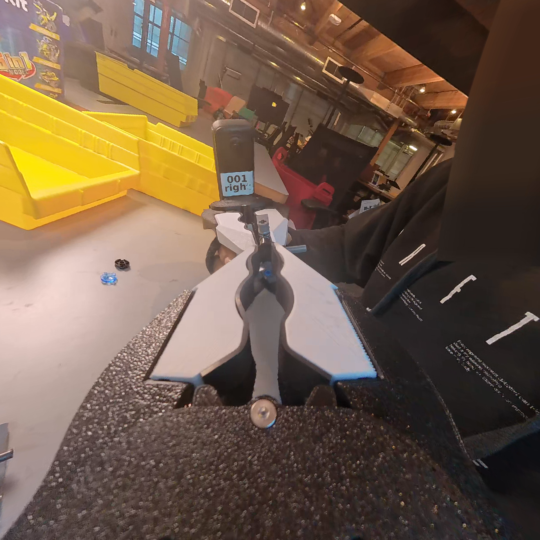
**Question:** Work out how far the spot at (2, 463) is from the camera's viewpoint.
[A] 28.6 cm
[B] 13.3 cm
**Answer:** [B] 13.3 cm

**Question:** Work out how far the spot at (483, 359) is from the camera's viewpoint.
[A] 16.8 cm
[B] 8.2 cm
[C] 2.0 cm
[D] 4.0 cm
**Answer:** [A] 16.8 cm

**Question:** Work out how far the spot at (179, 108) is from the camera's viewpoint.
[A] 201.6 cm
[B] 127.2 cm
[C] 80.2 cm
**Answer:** [C] 80.2 cm

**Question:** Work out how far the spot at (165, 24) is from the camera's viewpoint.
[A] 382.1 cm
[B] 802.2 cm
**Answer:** [A] 382.1 cm

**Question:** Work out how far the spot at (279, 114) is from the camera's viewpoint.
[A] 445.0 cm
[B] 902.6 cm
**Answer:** [A] 445.0 cm

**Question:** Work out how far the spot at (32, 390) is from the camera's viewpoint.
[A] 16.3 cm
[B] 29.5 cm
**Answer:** [A] 16.3 cm

